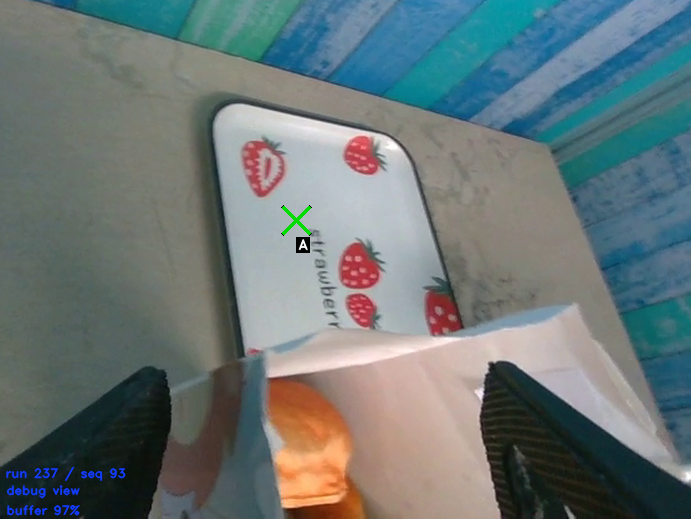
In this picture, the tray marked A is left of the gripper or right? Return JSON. {"answer": "left"}
